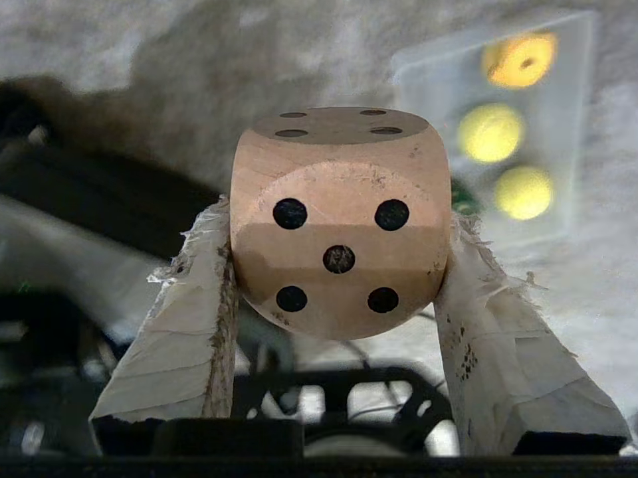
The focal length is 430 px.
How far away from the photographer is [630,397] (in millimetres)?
853

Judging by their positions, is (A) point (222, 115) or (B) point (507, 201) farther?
(B) point (507, 201)

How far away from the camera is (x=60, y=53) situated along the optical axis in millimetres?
451

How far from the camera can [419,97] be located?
49.8 centimetres

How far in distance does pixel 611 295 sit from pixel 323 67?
57.3cm

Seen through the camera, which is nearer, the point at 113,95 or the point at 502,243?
the point at 113,95

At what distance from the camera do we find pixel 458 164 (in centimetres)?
55.0

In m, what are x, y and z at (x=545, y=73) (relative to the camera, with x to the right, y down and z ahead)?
(0.252, -0.186, 0.490)

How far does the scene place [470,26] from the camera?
460 mm

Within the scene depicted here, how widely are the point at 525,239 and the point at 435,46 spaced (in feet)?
1.011

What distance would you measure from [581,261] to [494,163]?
235 mm

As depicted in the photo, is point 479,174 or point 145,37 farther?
point 479,174

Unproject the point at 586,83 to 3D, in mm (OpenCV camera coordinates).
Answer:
(303, -177, 500)

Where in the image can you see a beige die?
(337,218)

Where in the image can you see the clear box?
[441,87]

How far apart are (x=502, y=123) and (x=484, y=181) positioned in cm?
10.9

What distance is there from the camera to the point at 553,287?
675mm

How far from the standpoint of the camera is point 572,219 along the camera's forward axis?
606mm

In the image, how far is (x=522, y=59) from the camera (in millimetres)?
436
